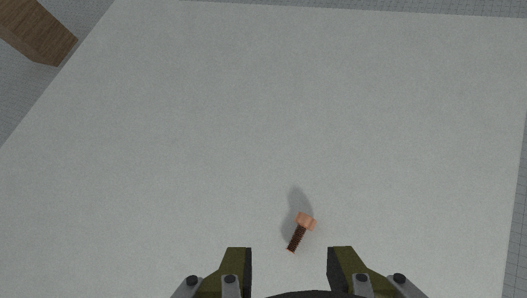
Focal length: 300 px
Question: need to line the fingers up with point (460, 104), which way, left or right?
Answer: right

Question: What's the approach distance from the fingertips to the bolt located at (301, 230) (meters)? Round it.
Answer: 0.15 meters

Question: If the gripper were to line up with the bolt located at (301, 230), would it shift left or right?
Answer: right

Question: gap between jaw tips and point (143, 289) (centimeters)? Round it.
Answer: 28 centimeters

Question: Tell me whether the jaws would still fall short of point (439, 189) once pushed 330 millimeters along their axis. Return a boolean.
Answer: false

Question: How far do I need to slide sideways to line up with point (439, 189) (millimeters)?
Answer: right by 170 millimeters

